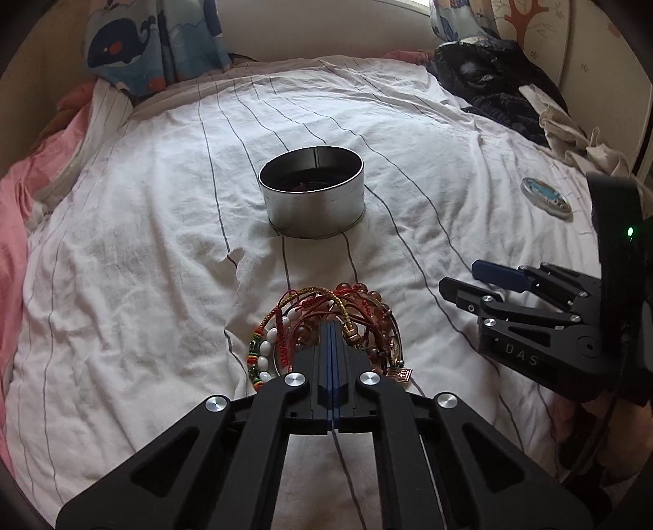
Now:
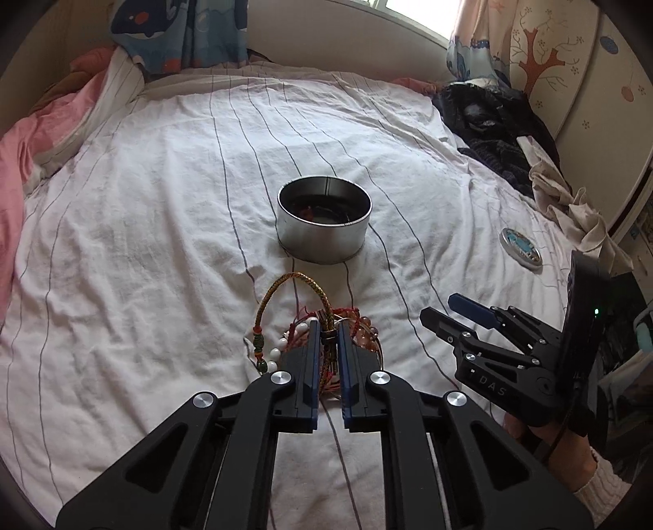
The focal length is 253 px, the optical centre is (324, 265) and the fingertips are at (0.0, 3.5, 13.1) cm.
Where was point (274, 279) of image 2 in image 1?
[257, 259]
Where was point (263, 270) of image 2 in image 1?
[243, 251]
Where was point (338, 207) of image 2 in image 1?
[333, 178]
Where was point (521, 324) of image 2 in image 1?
[558, 280]
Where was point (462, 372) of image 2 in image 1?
[484, 342]
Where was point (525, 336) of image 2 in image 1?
[563, 292]
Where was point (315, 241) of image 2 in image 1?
[306, 215]
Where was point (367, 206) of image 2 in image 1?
[359, 167]
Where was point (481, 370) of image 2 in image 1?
[506, 337]
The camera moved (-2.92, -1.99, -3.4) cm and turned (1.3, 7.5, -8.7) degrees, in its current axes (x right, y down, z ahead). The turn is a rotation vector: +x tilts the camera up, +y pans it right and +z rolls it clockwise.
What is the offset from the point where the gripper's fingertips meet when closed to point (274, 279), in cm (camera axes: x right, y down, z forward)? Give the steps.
Match in image 1: (257, 259)
Lens distortion: small
Without the rotation = (257, 259) rotated by (-1.3, -7.5, 8.7) degrees = (222, 251)
Parallax in x = 222 - 274 = -52 px
Pixels from centre = 222 - 324 = -102 px
Depth = (focal length * move right - pixels from centre * move ahead) / parallax = (253 * (-2.92) - (-102) * (-3.4)) / (-52) = (-738.76 - 346.8) / (-52) = -1085.56 / (-52) = 20.9 cm
Right of the camera = (x - centre x) * depth / focal length = (274 - 324) * 20.9 / 253 = -4.1 cm
Down from the camera = (y - centre y) * depth / focal length = (279 - 265) * 20.9 / 253 = 1.2 cm
Offset = (right, down, depth) - fingertips = (-4.1, 1.2, 20.9) - (0.0, 3.5, 13.1) = (-4.1, -2.3, 7.8) cm
Would closing now pinch that exact spot? no
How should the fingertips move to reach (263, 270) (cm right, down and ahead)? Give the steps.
Match in image 1: (243, 251)
Lens distortion: small
Without the rotation = (243, 251) rotated by (-1.3, -7.5, 8.7) degrees = (208, 241)
Parallax in x = 208 - 263 = -55 px
Pixels from centre = 208 - 324 = -116 px
Depth = (focal length * move right - pixels from centre * move ahead) / parallax = (253 * (-2.92) - (-116) * (-3.4)) / (-55) = (-738.76 - 394.4) / (-55) = -1133.16 / (-55) = 20.6 cm
Right of the camera: about -5.1 cm
Down from the camera: about 0.3 cm
Offset = (right, down, depth) - fingertips = (-5.1, 0.3, 20.6) - (0.0, 3.5, 13.1) = (-5.1, -3.2, 7.5) cm
Would closing now pinch that exact spot? no
